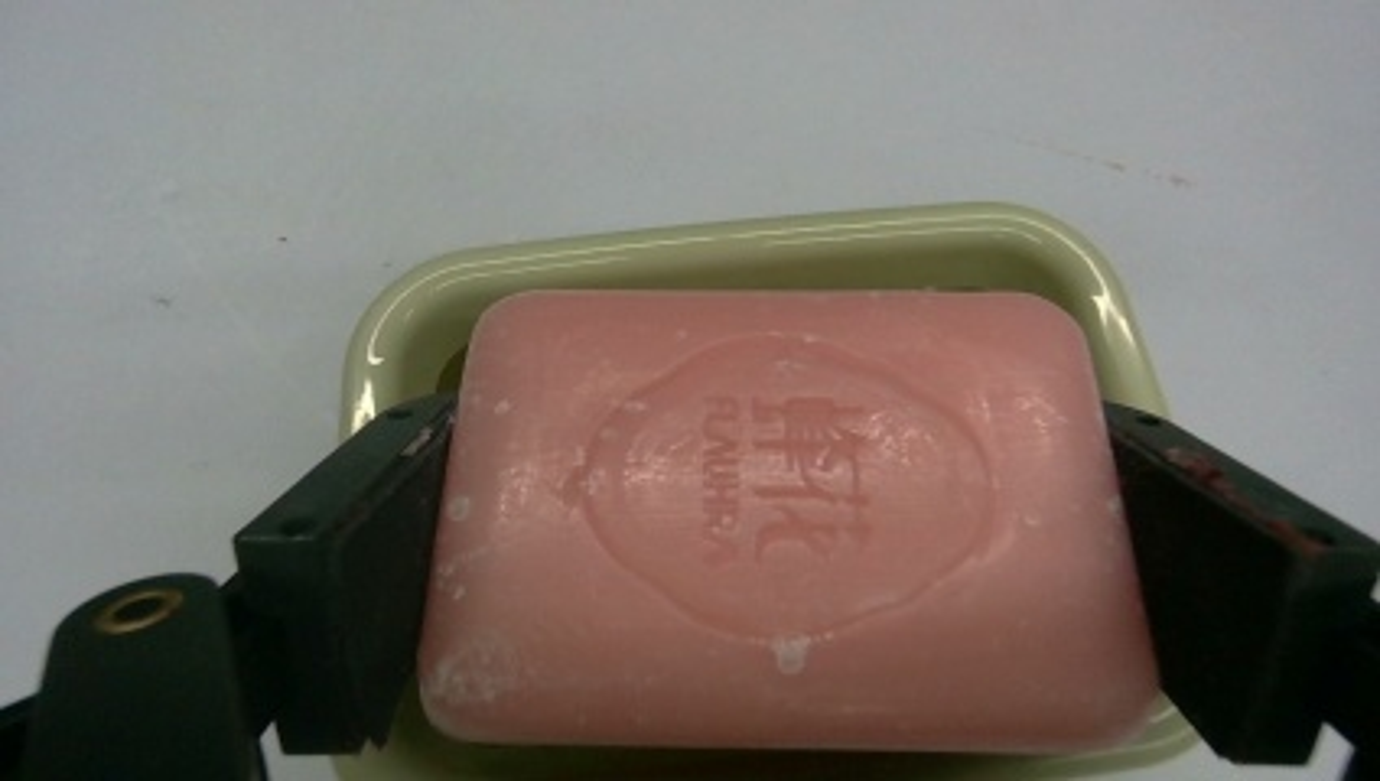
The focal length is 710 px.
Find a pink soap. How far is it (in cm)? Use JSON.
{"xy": [782, 545], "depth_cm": 7.0}
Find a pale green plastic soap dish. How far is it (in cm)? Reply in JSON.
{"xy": [965, 245], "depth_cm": 11.6}
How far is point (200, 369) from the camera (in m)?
0.140
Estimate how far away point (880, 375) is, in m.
0.077
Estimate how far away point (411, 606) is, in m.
0.074
